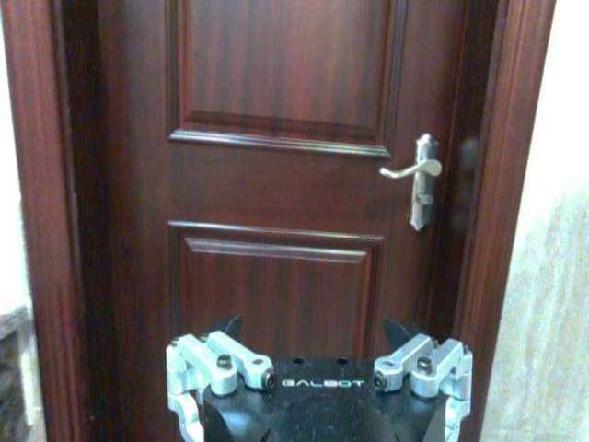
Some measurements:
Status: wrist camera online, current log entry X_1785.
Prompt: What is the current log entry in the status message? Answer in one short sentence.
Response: The current log entry is X_1785.

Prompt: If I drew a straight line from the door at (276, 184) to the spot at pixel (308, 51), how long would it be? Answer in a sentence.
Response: The door at (276, 184) and the spot at pixel (308, 51) are 20.9 cm apart.

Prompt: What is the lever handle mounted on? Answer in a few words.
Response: The right side of the door

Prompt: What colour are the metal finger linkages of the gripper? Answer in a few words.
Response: Silver grey

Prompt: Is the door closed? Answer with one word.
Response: Yes

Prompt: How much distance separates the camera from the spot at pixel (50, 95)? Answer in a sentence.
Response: The z-distance from the camera to the spot at pixel (50, 95) is 50.5 cm.

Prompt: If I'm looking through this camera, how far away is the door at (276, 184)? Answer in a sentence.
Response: The camera's distance to the door at (276, 184) comes out to 63.6 cm.

